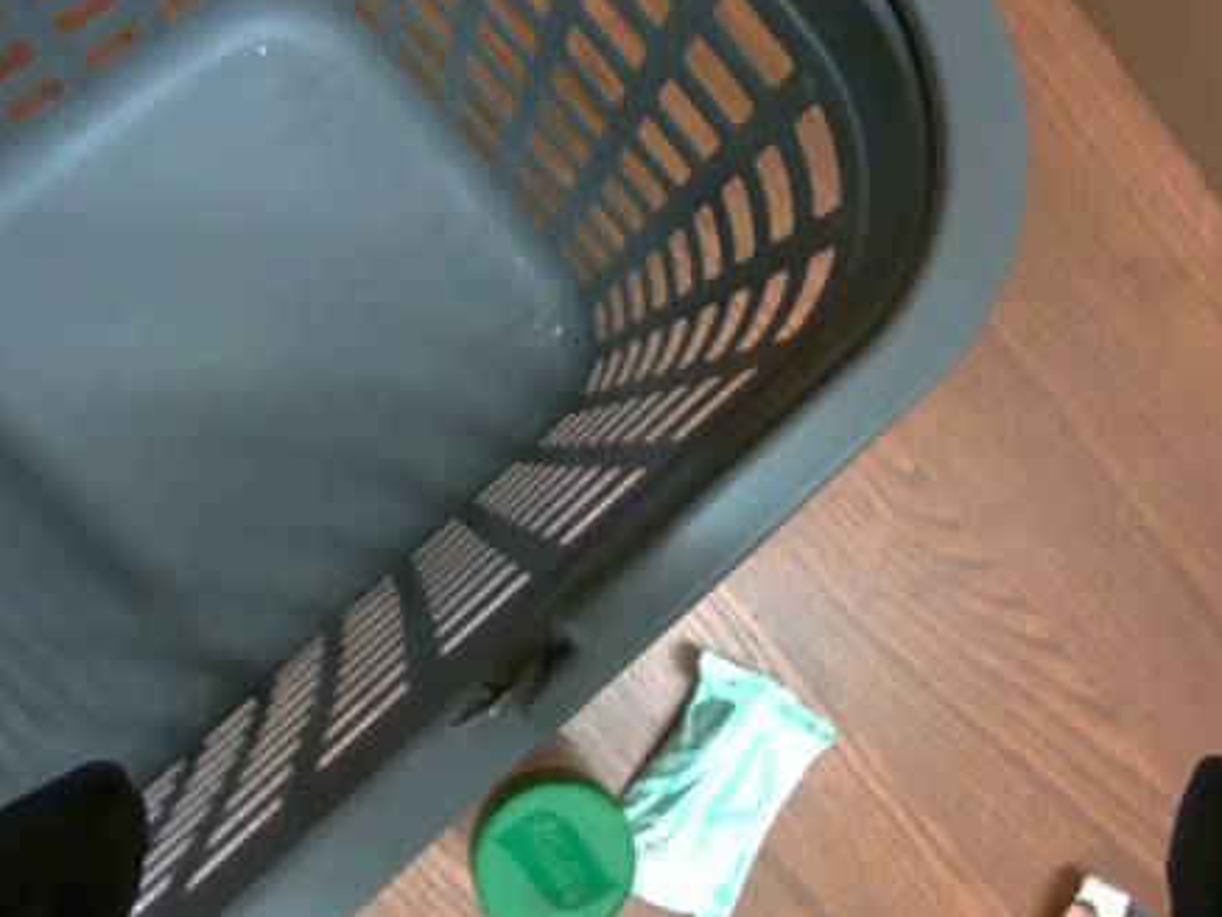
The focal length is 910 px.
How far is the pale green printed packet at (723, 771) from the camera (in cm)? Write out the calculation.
Real size ≈ 12.1 cm
Edge pixels: (648, 900), (776, 684)
Size in the image = √((776 - 648)² + (900 - 684)²) = 251 px
Distance from the camera = focal length · real size / size in the image = 910 · 12.1 / 251 = 43.9 cm
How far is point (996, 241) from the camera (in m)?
0.188
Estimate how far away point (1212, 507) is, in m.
0.527
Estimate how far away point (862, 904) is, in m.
0.477
